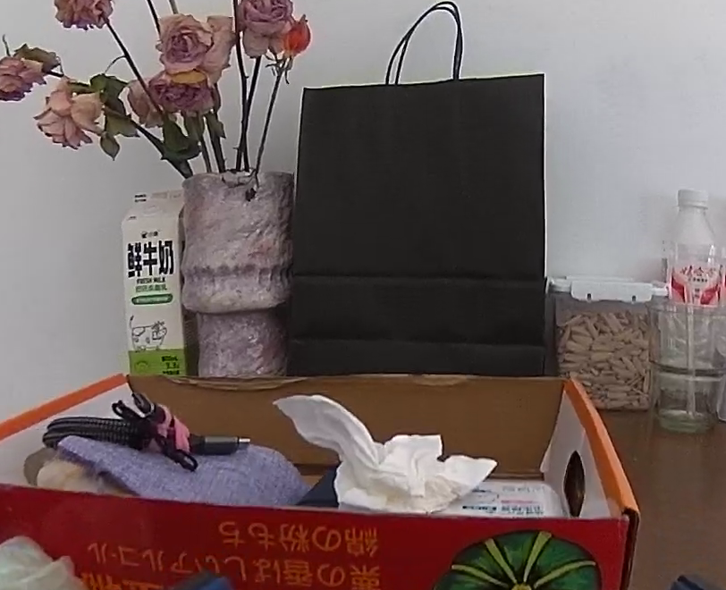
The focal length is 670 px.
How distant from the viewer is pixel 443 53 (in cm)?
72.1

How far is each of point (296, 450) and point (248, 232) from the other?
301 mm

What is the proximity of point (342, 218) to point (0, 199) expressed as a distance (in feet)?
2.031

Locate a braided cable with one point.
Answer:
[94, 434]

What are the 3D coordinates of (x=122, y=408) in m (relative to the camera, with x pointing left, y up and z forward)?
(0.120, -0.052, 0.310)

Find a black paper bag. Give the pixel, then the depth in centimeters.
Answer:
(420, 232), 64.9 centimeters

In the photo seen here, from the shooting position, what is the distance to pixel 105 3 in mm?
661

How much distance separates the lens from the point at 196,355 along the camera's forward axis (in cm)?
78.3

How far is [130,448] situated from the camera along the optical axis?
12.48 inches

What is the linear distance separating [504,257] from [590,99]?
0.761 feet

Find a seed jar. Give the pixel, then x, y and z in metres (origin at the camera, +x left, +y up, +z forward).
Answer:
(603,344), at (-0.229, -0.044, 0.606)

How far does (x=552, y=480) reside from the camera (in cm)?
38.8

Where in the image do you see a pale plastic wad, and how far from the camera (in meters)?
(22, 585), 0.197 meters

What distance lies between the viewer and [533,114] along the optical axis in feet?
1.968

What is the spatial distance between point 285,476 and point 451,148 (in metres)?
0.398

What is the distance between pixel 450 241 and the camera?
2.100 ft

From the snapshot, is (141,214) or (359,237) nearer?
(359,237)

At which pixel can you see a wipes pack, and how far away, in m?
(514, 498), 0.288 m

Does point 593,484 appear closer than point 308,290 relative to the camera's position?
Yes

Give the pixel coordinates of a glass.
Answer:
(693, 366)

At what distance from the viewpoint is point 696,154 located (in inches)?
26.12

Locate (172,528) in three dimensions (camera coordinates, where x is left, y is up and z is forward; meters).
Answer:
(0.073, -0.084, 0.230)

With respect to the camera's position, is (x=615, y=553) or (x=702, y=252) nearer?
(x=615, y=553)
